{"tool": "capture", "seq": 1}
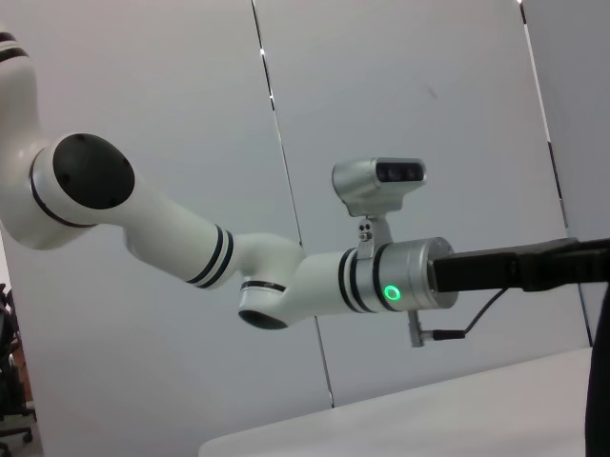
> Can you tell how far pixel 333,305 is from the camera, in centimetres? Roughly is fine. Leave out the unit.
52
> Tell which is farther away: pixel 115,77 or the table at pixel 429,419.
pixel 115,77
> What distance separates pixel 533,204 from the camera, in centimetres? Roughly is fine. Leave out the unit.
90
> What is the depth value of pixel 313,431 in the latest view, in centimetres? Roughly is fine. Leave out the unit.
74
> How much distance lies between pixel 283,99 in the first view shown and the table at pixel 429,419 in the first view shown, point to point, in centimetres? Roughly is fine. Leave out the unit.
49
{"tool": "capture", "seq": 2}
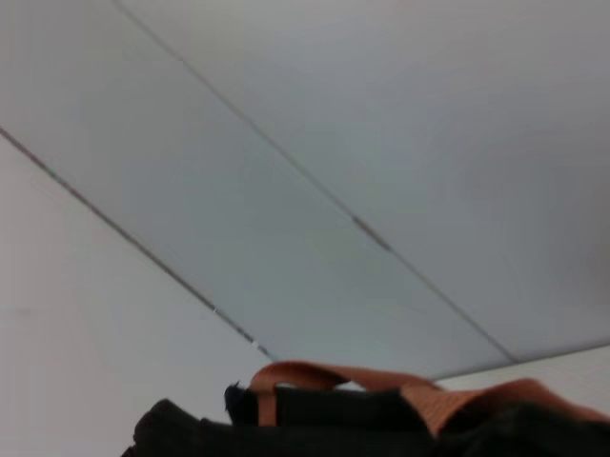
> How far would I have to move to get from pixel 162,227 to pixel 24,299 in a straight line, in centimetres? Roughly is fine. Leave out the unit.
21
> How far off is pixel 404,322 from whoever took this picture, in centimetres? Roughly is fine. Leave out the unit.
67
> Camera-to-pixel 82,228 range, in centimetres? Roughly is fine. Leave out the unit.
85
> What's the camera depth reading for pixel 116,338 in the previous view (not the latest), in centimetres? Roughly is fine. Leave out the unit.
83
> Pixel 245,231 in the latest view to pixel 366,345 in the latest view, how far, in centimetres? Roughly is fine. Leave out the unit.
21
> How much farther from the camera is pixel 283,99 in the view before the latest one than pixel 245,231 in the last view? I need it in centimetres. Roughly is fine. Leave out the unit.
15
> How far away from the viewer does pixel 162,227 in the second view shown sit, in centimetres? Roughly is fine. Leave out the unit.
80
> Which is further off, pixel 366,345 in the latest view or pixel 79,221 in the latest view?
pixel 79,221 in the latest view
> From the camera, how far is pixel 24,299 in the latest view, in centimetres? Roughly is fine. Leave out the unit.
79
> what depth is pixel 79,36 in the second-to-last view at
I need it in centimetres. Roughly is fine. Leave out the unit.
83
